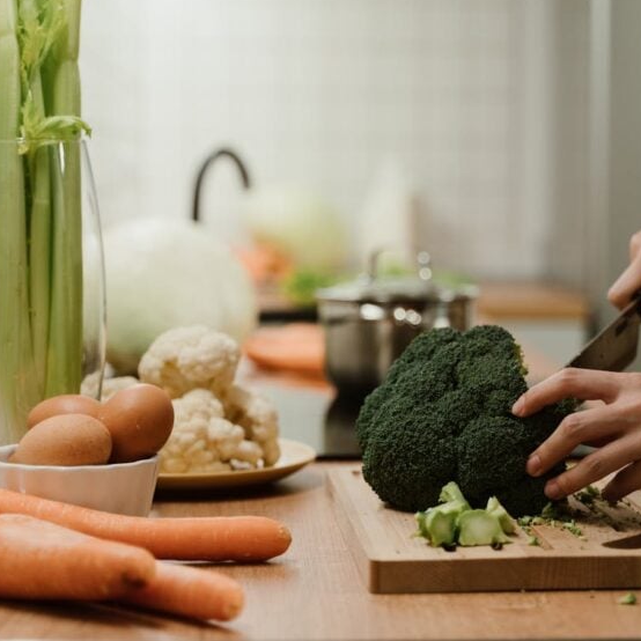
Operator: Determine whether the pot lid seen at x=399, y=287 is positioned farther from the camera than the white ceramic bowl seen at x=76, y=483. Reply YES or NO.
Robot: YES
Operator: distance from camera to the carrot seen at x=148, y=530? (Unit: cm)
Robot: 137.5 centimeters
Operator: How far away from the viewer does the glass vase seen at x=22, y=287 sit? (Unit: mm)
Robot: 1528 millimeters
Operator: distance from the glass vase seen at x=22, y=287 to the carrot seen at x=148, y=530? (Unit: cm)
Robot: 25.1 centimeters
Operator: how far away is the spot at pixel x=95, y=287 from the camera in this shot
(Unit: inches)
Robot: 63.3 inches
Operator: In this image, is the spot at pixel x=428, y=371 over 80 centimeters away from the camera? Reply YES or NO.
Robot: YES
